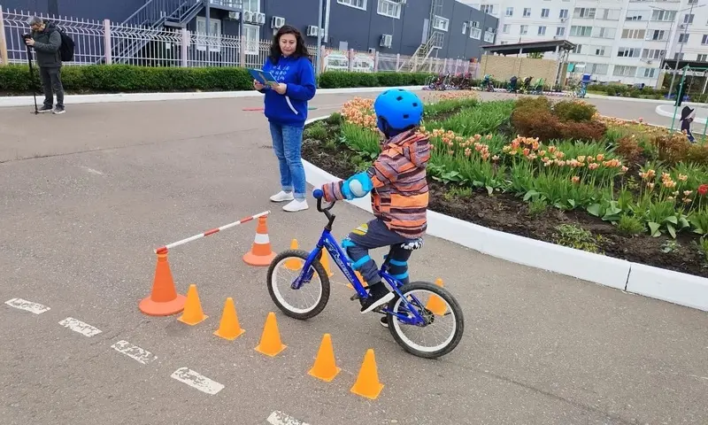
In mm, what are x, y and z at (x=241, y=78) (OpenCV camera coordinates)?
(-4313, -5125, 19203)

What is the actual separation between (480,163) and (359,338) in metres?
3.98

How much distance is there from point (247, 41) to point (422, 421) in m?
20.4

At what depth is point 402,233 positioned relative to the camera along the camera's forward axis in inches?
130

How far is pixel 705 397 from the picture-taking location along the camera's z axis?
3.15 m

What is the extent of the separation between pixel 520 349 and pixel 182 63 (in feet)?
56.7

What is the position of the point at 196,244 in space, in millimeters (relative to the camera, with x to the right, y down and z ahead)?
(-1532, 313, 4871)

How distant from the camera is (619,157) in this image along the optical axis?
24.3 ft

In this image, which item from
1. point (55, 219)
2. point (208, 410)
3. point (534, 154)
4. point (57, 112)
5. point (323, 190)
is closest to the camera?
point (208, 410)

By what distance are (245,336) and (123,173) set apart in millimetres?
4548

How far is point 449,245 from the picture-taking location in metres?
5.44

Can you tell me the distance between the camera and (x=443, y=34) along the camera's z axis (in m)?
47.7

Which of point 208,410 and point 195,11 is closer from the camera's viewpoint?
point 208,410

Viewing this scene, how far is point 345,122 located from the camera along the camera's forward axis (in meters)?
9.61

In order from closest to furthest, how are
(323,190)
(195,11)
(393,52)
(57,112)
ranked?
(323,190) → (57,112) → (195,11) → (393,52)

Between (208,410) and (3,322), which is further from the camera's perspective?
(3,322)

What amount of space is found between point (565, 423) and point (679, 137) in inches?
286

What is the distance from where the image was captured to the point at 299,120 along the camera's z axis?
5.76 m

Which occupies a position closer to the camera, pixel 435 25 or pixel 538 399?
pixel 538 399

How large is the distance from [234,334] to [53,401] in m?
1.10

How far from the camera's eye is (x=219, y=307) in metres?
3.78

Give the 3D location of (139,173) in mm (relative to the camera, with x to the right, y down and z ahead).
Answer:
(-3002, -539, 7027)

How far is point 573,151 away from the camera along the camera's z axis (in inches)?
276
